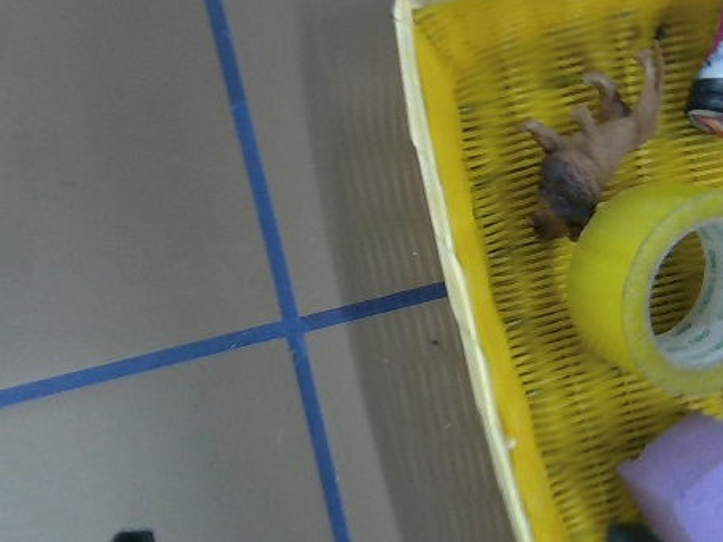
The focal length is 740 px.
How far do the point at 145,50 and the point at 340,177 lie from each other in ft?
0.446

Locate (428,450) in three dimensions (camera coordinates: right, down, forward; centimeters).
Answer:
(4.1, 11.1, 46.0)

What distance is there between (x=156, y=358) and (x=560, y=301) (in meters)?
0.247

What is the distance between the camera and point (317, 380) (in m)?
0.450

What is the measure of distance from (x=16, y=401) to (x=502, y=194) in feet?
1.040

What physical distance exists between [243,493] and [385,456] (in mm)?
90

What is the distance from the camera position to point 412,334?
45.4 cm

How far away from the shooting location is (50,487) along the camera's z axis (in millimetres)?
438

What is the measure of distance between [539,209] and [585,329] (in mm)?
73

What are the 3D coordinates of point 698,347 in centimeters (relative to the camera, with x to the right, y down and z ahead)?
(19.0, 4.3, 42.9)

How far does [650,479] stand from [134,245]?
0.330 metres

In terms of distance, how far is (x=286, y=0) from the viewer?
43.3 cm

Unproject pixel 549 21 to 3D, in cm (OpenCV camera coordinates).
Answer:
(10.8, -14.4, 43.3)

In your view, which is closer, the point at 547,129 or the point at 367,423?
the point at 547,129

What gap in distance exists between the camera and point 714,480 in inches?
16.24

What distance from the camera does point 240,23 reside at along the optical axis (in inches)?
16.96

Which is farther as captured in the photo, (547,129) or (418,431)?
(418,431)

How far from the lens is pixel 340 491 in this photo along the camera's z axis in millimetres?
456

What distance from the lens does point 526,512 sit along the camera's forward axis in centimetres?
39.2

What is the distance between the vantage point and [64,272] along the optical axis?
0.430 meters
